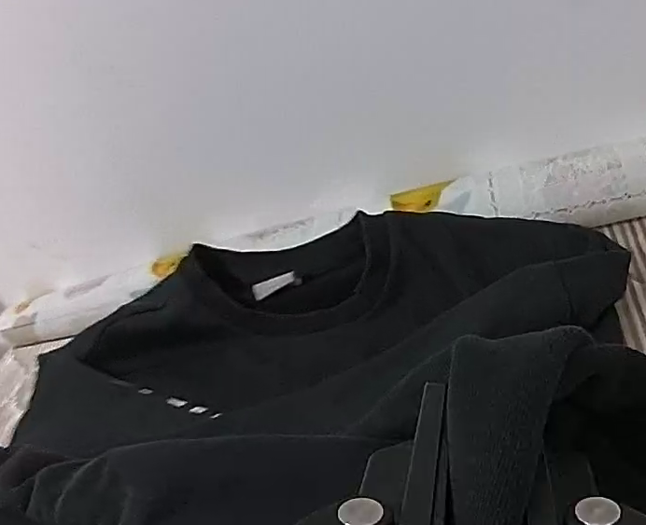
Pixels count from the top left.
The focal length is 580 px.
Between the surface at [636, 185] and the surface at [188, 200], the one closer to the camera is the surface at [636, 185].
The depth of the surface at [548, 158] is forty-one centimetres.
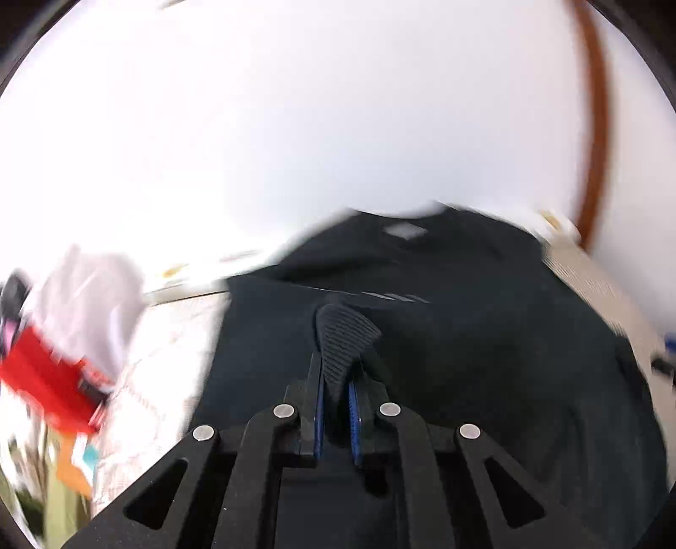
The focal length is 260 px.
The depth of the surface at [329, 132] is thirty centimetres.
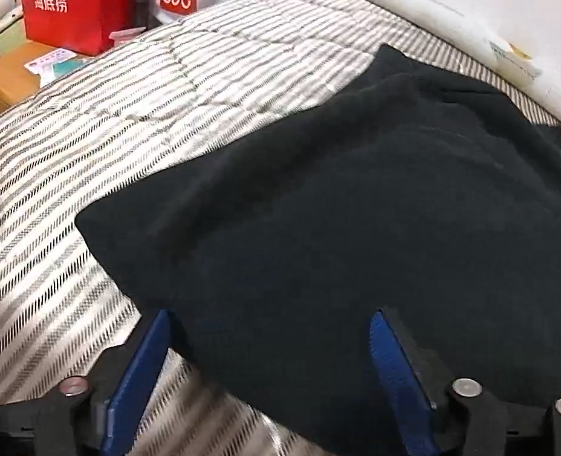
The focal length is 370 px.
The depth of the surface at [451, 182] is nineteen centimetres.
